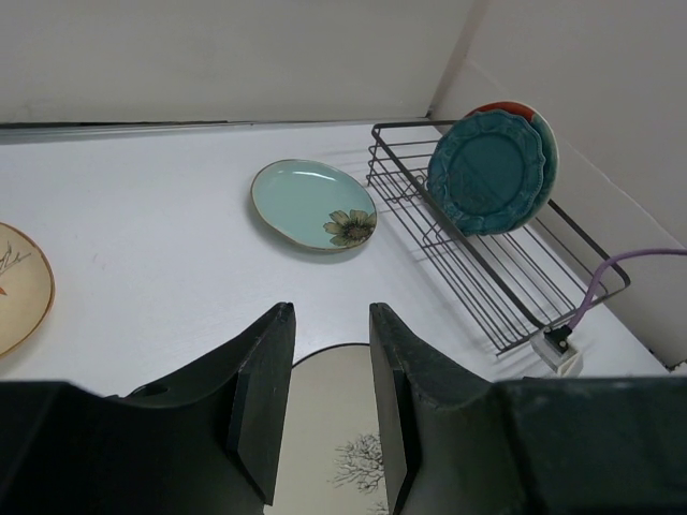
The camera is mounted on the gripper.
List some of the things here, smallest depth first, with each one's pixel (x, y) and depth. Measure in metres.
cream plate: [330, 462]; 0.426 m
cream plate: [27, 282]; 0.426 m
light green plate: [315, 205]; 0.664 m
teal scalloped plate: [485, 173]; 0.700 m
black wire dish rack: [514, 285]; 0.711 m

